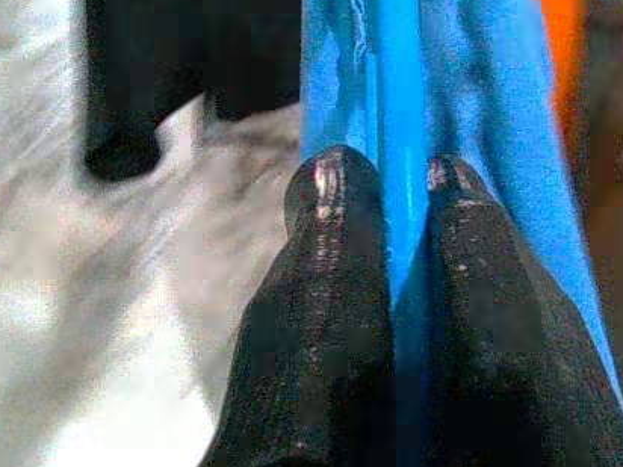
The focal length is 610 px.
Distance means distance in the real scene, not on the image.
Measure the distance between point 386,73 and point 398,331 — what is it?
0.044 meters

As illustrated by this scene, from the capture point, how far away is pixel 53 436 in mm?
869

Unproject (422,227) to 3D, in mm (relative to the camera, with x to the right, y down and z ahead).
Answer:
(14, -1, 77)

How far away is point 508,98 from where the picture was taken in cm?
11.2

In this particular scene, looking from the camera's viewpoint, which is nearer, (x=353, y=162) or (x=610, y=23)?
(x=353, y=162)

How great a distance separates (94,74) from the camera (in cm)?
62.4

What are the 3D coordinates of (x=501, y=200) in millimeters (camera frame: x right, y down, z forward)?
(34, -6, 109)

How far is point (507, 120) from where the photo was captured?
0.363 ft

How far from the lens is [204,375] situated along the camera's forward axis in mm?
934

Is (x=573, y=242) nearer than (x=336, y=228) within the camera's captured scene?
No

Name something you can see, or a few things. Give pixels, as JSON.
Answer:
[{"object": "blue cloth", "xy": [424, 0]}]

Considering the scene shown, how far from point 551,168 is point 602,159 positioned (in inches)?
33.55

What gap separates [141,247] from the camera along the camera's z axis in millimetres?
1106

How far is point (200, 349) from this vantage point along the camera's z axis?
964 millimetres

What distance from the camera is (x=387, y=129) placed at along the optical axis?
88 mm

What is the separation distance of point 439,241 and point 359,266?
12mm

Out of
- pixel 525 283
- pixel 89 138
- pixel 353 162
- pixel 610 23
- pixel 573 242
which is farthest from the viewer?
pixel 610 23

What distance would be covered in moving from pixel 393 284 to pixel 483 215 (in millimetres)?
14
